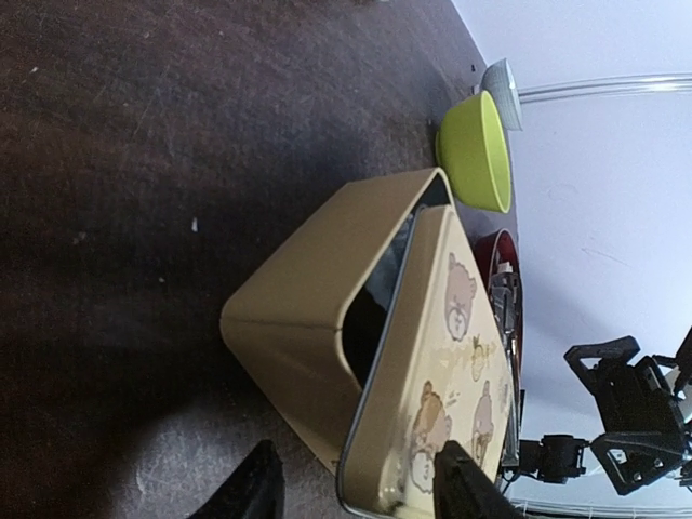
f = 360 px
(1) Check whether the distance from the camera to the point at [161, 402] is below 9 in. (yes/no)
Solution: Yes.
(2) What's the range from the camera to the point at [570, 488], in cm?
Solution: 66.2 cm.
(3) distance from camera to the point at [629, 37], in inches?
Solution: 18.4 in.
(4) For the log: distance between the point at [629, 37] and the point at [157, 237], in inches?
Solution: 32.6 in.
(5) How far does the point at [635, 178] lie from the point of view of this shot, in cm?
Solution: 62.7 cm.
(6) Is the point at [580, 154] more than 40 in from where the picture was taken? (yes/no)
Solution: No.
